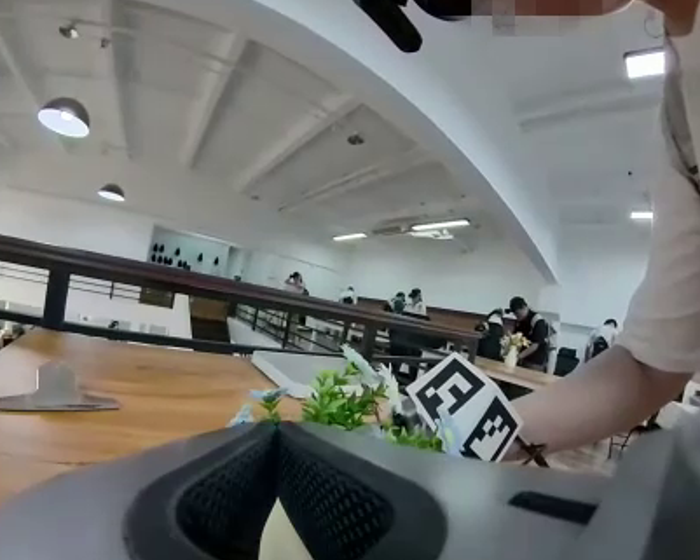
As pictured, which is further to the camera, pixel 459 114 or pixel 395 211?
pixel 395 211

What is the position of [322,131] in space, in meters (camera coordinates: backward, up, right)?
(-3.650, 2.196, -0.326)

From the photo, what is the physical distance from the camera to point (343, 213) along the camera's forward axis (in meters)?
6.152

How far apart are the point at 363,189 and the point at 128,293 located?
549.4 cm

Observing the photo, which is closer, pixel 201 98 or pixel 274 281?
pixel 201 98

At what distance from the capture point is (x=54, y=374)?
20.4 cm

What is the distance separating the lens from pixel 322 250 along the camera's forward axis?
6142mm

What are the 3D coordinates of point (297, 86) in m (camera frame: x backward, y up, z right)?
(-2.913, 2.471, -0.532)

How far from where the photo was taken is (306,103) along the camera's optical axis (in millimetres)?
3225

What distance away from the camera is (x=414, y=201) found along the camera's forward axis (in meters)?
5.262

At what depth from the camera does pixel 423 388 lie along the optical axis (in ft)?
0.815

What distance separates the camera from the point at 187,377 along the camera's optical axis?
17.80 inches

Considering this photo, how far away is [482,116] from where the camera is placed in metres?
2.074

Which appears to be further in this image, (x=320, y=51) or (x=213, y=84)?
(x=213, y=84)

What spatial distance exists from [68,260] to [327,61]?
1.356m

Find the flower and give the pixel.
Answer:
(341,400)

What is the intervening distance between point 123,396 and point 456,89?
2486mm

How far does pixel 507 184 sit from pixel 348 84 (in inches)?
70.62
